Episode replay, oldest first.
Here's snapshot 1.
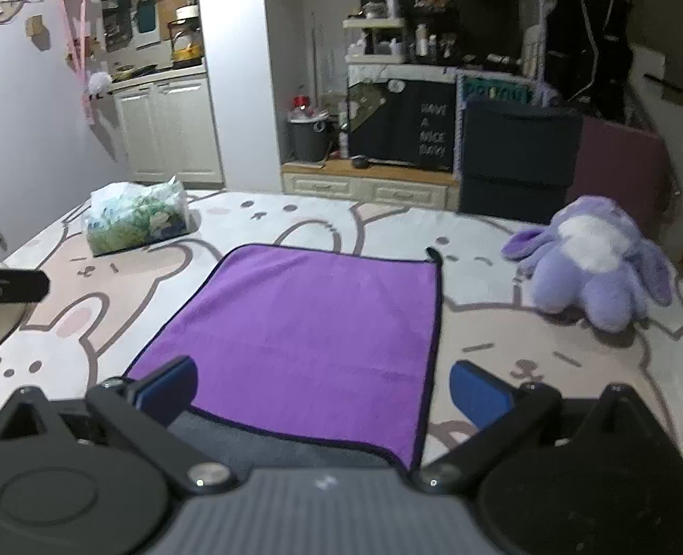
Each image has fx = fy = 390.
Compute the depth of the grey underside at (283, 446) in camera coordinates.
approximately 28 cm

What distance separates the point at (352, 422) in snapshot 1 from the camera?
approximately 31 cm

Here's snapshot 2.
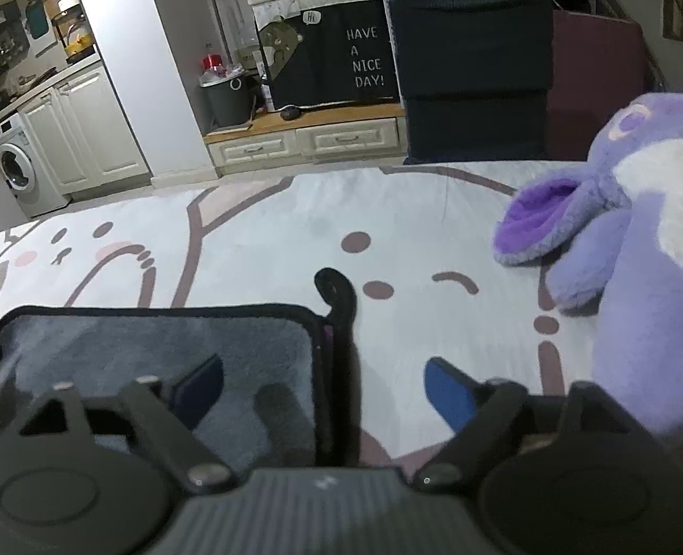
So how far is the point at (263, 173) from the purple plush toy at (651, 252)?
approximately 197 cm

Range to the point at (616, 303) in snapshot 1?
approximately 34 cm

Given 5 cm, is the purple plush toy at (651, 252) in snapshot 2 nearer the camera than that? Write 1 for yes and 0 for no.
0

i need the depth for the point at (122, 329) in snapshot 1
approximately 42 cm

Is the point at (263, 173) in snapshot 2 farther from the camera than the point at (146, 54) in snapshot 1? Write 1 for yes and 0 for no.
0

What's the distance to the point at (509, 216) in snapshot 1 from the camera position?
approximately 120 cm

